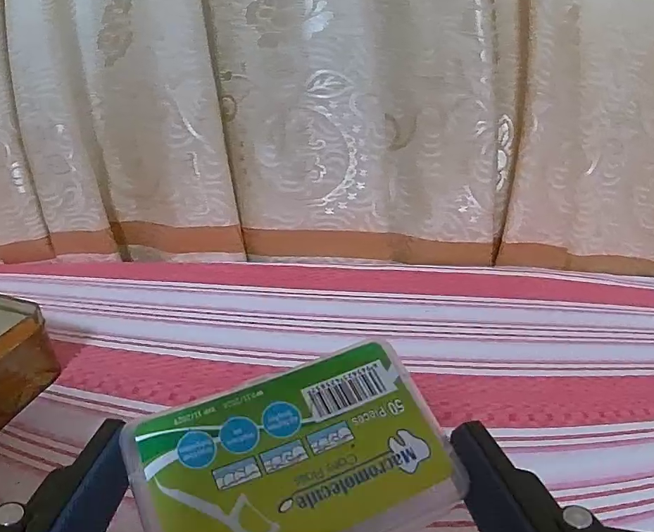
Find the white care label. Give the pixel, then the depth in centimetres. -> This photo doesn't show any white care label.
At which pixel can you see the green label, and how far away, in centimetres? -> (293, 475), 8.9 centimetres
